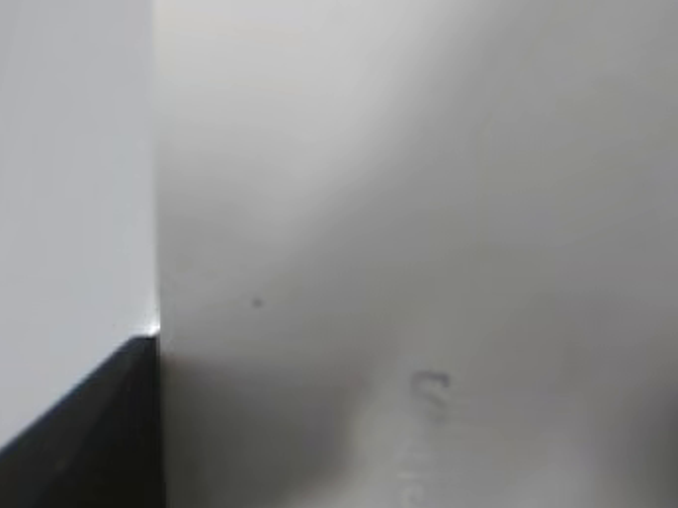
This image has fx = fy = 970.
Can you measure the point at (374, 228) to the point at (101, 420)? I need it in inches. I'd say 1.3 in.
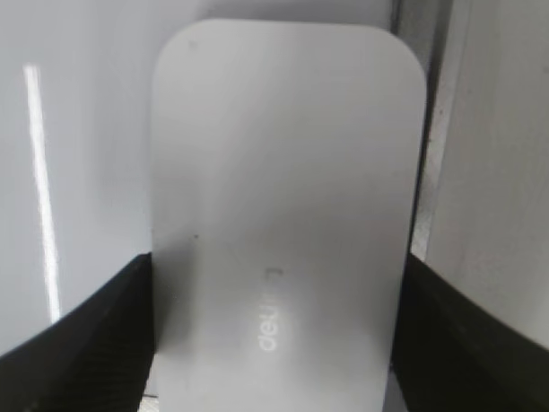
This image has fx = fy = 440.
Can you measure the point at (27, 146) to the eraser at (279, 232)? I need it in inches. I'd say 3.6 in.
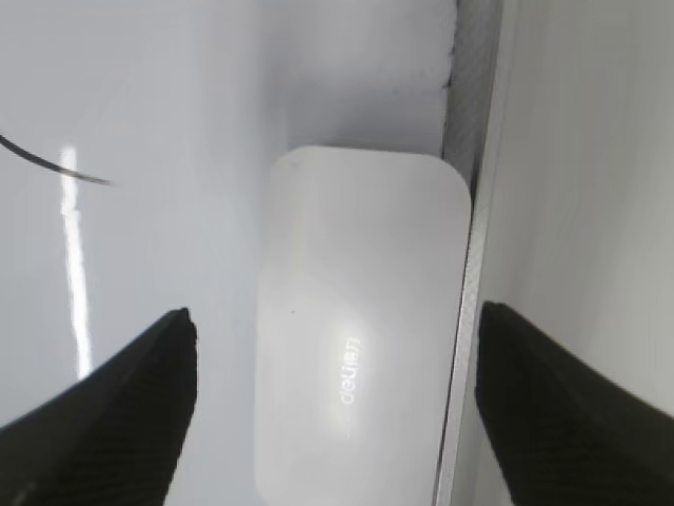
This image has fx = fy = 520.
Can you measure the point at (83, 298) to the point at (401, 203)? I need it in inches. I'd say 4.9 in.
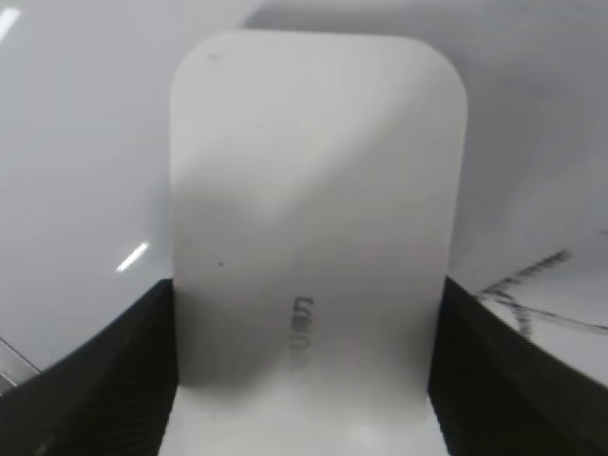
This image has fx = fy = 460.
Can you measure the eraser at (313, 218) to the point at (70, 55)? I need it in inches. I'd say 3.4 in.
